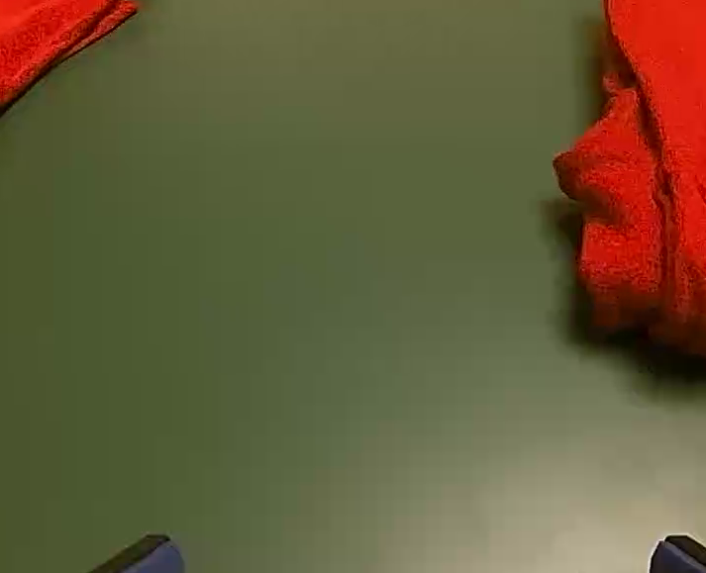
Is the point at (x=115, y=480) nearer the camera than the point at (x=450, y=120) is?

yes

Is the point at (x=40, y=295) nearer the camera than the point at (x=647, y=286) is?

no

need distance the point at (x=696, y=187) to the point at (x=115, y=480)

172 millimetres

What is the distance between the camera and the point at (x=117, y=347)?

206 millimetres

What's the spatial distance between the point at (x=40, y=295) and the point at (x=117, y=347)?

40 millimetres

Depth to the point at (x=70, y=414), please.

193 millimetres

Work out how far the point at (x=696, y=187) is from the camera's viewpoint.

180 millimetres

